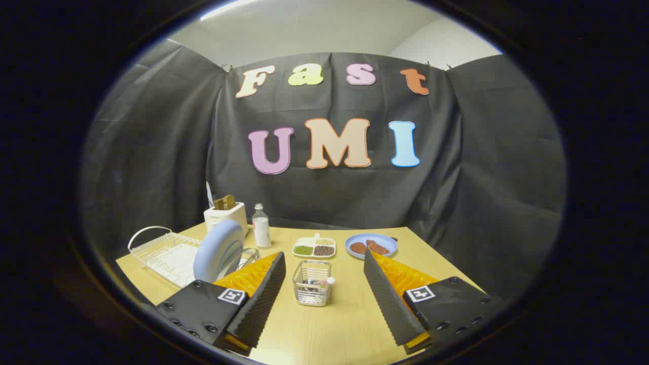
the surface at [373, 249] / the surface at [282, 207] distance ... 62.2 cm
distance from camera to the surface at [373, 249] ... 52.8 cm
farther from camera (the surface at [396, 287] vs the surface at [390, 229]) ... the surface at [390, 229]
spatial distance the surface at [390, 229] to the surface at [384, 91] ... 92.0 cm
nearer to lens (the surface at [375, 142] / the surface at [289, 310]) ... the surface at [289, 310]
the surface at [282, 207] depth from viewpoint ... 95.9 cm
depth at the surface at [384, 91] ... 81.1 cm
